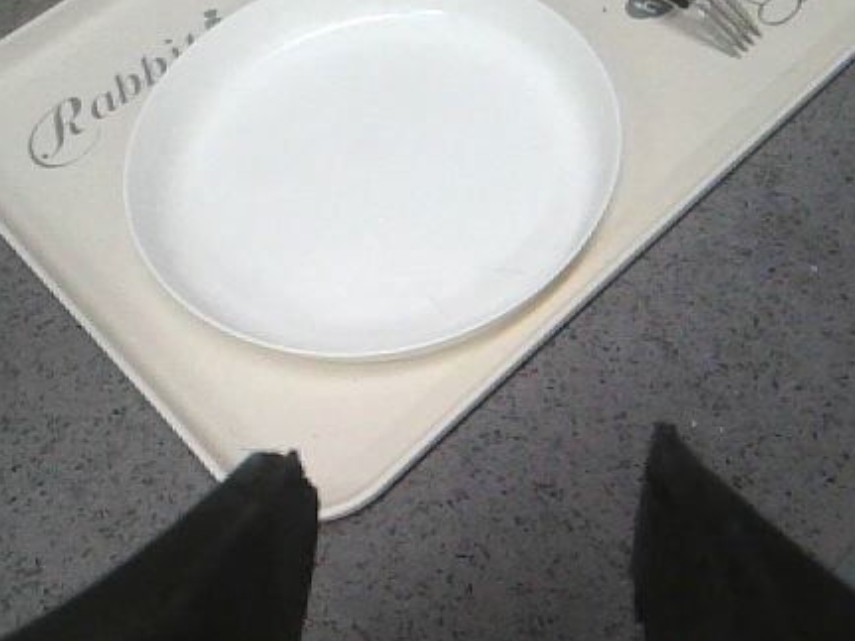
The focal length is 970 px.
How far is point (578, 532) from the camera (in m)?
0.30
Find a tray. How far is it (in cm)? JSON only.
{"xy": [26, 126], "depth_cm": 40.6}
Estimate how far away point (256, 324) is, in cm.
33.9
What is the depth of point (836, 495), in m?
0.30
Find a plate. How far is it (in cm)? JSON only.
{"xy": [375, 161], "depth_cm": 37.6}
